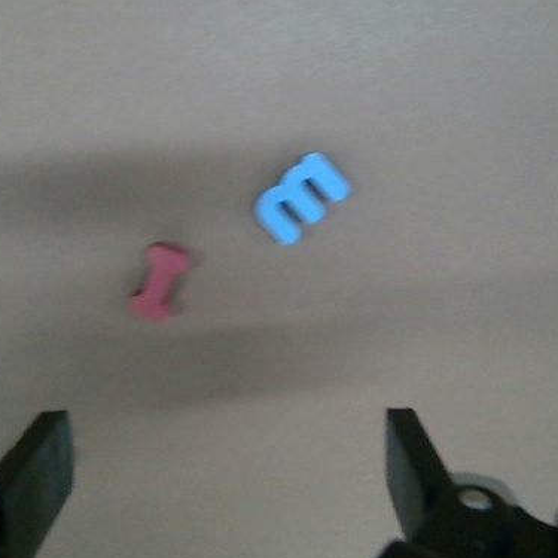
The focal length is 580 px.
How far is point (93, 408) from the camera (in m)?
0.259
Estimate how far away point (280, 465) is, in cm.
27.1
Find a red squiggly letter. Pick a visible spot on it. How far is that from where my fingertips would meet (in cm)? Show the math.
Where the fingertips would meet: at (228, 421), depth: about 16.4 cm
Red squiggly letter: at (158, 281), depth: about 24.2 cm
Forward = object depth - fingertip depth = 24.2 - 16.4 = 7.8 cm
Right of the fingertips: about -3.5 cm
Down from the fingertips: about -3.0 cm
Straight-line distance = sqrt(forward^2 + right^2 + down^2) = sqrt(7.8^2 + (-3.5)^2 + (-3.0)^2) = 9.1 cm
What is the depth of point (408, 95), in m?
0.240
